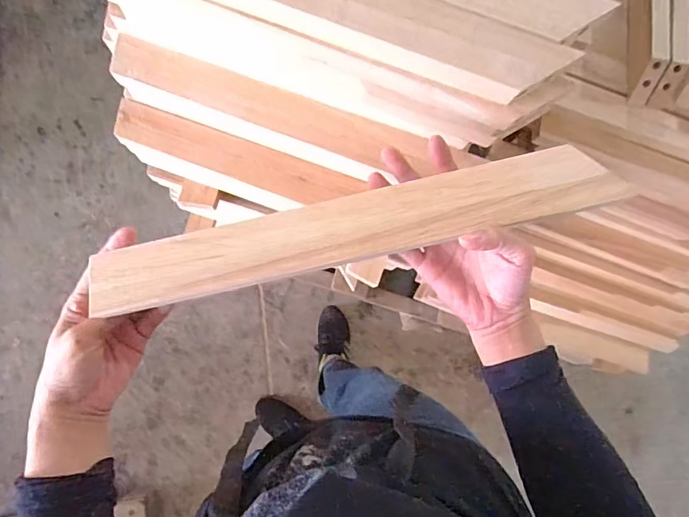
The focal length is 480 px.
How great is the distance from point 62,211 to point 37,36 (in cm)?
51.4

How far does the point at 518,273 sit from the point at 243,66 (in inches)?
13.52

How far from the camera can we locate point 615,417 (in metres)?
1.447

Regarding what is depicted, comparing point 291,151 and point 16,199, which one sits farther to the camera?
point 16,199

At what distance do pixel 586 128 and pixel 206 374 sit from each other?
1.108 m

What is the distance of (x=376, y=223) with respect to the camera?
1.266ft

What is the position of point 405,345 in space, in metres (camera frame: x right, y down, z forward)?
(0.171, 0.245, 1.333)

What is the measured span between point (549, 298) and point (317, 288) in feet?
2.110

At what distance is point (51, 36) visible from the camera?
4.442ft

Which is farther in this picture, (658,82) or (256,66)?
(658,82)

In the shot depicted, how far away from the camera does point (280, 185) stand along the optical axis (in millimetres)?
584

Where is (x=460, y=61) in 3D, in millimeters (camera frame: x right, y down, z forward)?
(97, -166, 400)

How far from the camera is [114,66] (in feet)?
1.679

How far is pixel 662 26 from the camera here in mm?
714

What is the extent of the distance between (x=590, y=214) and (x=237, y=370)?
3.217ft

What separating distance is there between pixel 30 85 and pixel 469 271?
4.803ft

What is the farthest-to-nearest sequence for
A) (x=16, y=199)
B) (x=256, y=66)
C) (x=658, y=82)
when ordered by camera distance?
(x=16, y=199)
(x=658, y=82)
(x=256, y=66)

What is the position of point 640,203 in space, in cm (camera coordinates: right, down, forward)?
(50.6, -9.3, 81.5)

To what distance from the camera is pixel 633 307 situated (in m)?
0.953

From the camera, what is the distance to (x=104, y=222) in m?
1.314

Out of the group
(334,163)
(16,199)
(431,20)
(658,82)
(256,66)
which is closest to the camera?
(431,20)

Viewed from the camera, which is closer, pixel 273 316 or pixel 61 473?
pixel 61 473

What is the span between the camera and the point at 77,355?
1.213ft
